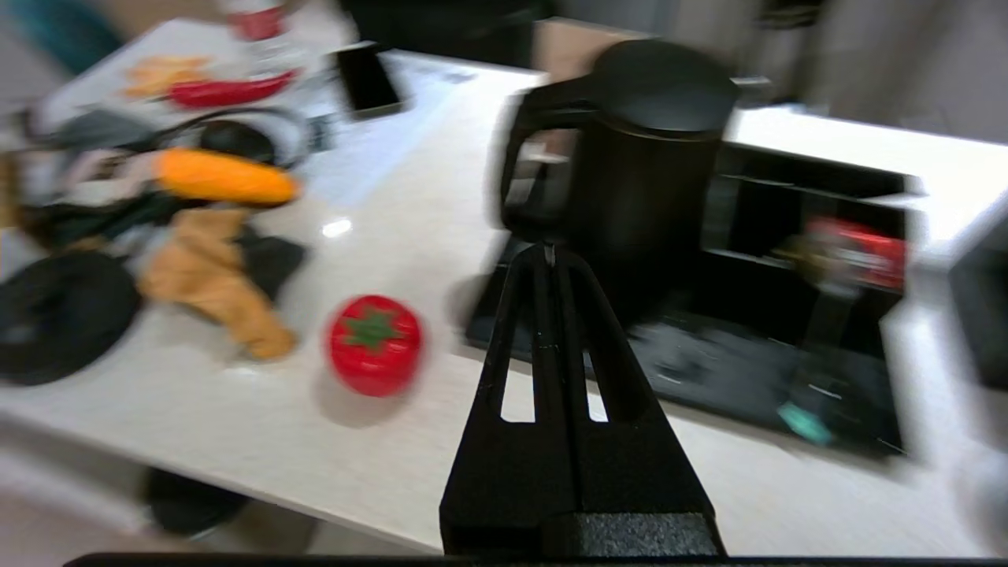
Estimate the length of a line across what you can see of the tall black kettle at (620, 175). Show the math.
Physical span ≈ 15.2 cm
Opposite edges: (506, 147), (704, 197)
Apparent span = √((704 − 506)² + (197 − 147)²) = 204 px
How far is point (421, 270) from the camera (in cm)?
49.4
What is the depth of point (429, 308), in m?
0.467
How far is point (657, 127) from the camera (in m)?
0.318
